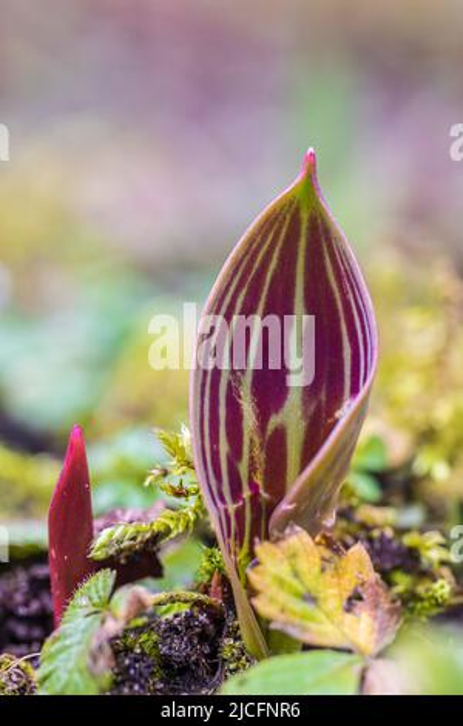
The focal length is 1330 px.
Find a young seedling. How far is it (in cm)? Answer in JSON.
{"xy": [264, 405], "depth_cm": 19.3}
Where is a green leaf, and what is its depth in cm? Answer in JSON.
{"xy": [323, 595], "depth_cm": 17.6}
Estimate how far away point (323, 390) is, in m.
0.192
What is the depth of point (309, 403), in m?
0.192
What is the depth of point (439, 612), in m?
0.242
